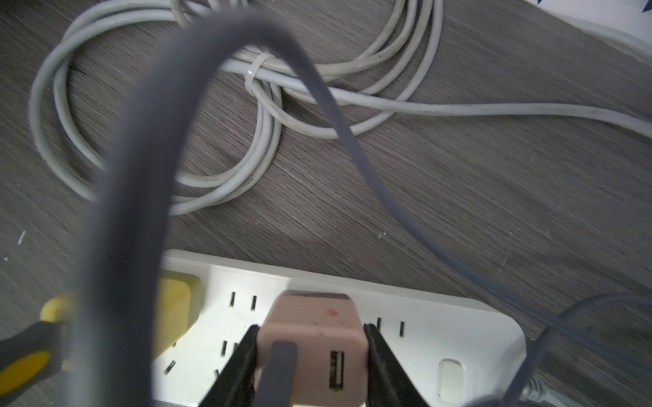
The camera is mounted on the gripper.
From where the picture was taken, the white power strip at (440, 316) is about 4.9 in away.
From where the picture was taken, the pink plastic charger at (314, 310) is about 3.6 in away.
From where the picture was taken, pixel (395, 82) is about 6.7 in away.
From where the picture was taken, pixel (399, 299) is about 5.0 in away.
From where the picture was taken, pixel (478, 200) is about 6.3 in away.
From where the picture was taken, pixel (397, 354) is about 4.8 in away.
